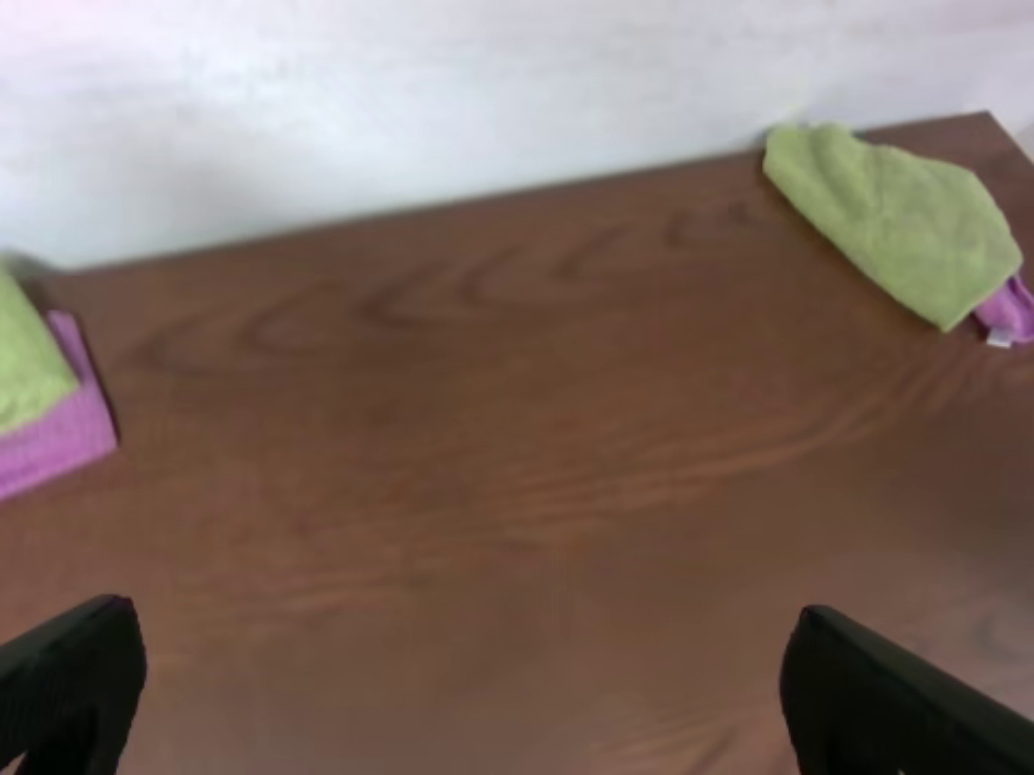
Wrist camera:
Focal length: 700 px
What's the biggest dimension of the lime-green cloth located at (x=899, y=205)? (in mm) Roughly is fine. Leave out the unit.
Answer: 263
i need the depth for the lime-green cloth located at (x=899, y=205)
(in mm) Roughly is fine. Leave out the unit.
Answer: 750
